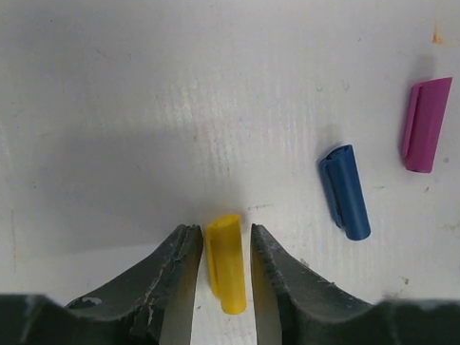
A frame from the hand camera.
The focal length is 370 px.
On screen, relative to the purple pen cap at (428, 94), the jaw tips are lower.
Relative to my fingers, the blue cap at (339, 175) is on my right.
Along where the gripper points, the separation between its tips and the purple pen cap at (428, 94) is 51 mm.
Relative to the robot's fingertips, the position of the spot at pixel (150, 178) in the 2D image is higher.
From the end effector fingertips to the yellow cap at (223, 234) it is 2 mm.
